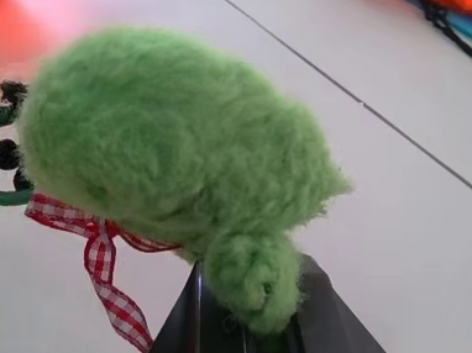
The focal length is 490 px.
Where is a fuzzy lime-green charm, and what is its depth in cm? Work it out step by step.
Pixel: (169, 137)
Opposite edges: (138, 234), (249, 65)
Span in pixels = √((249 - 138)² + (234 - 65)²) = 202 px
Actual span ≈ 3.0 cm
Distance = focal length × actual span / span in pixels = 490 × 3.0 / 202 = 7.3 cm
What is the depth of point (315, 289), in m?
0.076
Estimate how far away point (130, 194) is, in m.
0.068
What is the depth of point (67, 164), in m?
0.066
